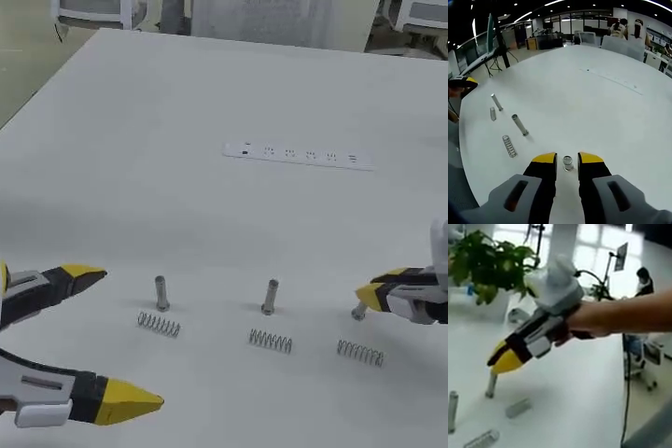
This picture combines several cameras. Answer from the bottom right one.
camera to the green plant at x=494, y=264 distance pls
About 0.815 meters
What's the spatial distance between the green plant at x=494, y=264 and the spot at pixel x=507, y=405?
About 0.588 meters
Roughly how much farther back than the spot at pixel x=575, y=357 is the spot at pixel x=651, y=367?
About 3.464 meters
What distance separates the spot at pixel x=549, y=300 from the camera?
About 0.342 meters
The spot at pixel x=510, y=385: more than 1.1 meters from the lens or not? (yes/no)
No
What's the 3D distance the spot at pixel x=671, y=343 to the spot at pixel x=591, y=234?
About 2.791 meters
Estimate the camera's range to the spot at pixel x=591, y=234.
About 5.081 meters
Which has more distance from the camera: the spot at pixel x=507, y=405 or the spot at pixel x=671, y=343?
The spot at pixel x=671, y=343
